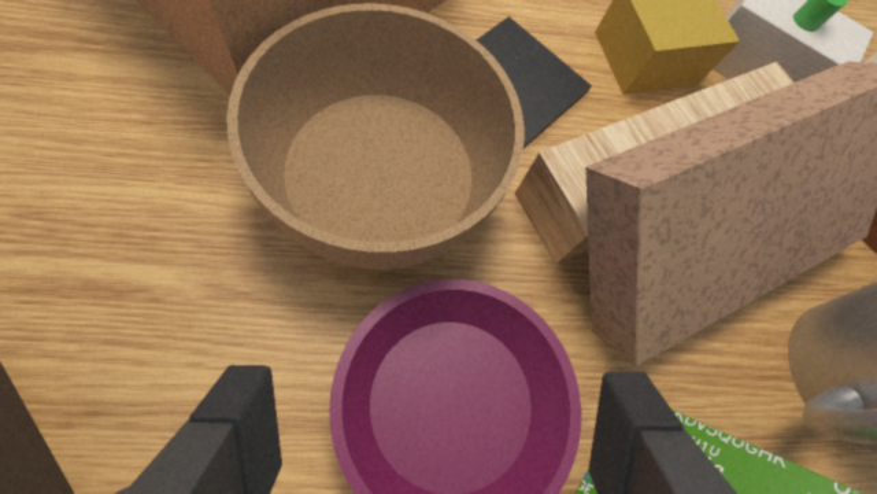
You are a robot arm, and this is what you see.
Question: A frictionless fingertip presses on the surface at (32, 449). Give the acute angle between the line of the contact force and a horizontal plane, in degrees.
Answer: 0

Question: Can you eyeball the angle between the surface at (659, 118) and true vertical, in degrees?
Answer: 90

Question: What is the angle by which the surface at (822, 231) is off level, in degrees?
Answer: 48

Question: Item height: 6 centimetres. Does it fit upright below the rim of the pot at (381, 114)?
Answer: no

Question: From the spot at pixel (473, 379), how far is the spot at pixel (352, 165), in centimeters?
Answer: 10

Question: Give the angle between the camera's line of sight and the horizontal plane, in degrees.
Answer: 68

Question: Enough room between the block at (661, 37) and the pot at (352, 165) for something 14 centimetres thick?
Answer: no

